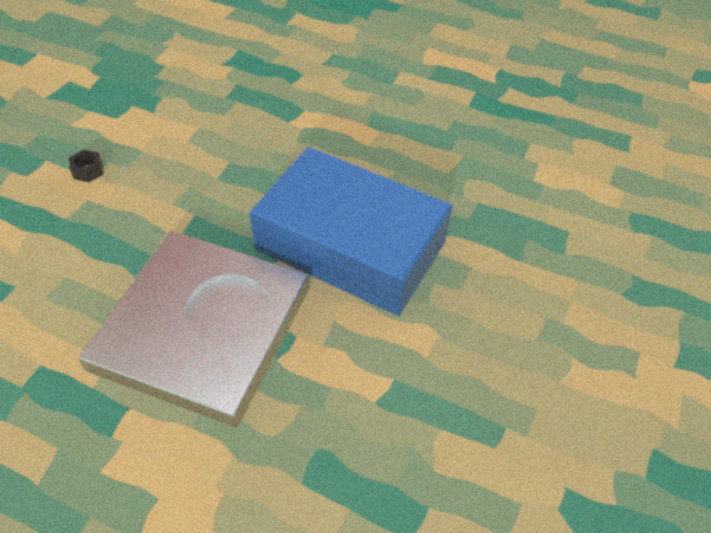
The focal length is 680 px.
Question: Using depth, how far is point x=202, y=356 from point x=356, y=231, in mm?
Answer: 72

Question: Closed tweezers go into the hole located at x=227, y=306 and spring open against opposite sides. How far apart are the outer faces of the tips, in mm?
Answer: 30

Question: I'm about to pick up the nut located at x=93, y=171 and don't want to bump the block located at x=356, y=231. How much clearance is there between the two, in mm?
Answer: 83

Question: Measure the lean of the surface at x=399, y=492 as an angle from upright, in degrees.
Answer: 90

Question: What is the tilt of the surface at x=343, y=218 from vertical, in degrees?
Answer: 90

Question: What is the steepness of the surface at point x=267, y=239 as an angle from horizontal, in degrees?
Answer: 90

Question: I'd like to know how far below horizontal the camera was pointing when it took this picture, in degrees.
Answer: 52

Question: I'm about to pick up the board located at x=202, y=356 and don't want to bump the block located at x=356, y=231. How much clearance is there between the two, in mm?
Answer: 5

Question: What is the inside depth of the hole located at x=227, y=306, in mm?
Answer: 3

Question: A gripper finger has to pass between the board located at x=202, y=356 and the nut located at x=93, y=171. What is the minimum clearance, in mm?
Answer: 55

